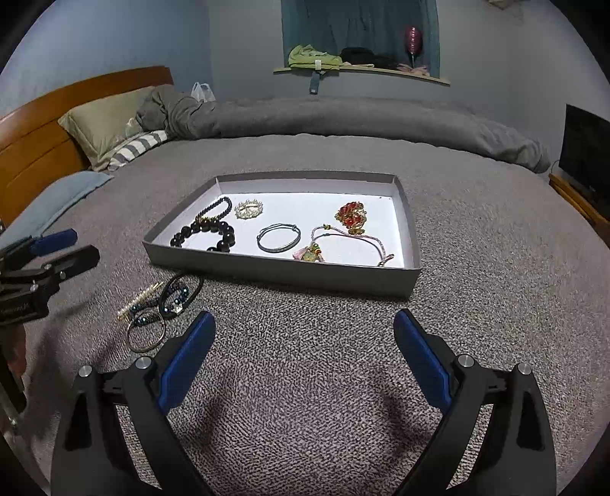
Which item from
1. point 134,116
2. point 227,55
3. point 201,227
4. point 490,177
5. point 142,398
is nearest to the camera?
point 142,398

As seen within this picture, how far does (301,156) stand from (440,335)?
1.575 feet

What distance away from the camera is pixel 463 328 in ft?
0.49

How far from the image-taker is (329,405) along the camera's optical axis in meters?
0.12

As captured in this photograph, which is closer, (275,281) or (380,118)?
(275,281)

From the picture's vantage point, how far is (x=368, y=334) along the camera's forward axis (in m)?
0.16

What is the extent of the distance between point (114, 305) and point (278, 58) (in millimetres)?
2311

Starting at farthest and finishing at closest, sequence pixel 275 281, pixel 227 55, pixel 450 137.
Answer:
pixel 227 55 → pixel 450 137 → pixel 275 281

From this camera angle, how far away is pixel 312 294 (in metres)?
0.20

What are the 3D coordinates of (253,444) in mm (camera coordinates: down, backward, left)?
(116, -103, 29)

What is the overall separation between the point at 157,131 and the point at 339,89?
159.7 cm

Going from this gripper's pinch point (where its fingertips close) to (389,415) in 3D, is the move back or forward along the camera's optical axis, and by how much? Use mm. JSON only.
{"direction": "back", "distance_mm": 20}

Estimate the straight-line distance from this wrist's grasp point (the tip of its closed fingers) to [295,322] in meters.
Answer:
0.05

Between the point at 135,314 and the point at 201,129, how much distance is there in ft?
2.75

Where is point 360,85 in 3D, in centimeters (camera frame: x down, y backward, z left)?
(-146.3, -165.9, -52.3)

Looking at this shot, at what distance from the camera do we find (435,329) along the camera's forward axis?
154 mm

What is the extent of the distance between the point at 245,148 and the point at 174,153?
1.035 feet

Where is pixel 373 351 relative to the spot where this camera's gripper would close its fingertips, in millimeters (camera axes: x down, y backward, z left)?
(35, -21, -50)

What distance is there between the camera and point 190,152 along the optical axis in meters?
0.67

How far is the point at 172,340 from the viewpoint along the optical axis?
80 millimetres

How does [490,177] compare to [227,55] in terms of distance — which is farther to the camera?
[227,55]

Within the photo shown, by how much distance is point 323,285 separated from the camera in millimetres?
194

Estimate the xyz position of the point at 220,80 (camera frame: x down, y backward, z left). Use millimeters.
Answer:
(-1712, -1805, 816)

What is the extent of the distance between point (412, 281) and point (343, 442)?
5.06 inches

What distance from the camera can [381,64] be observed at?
1571 mm

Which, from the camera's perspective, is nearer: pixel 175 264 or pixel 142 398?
pixel 142 398

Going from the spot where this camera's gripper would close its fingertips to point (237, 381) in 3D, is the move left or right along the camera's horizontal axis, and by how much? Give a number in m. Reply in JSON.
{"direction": "left", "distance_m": 0.045}
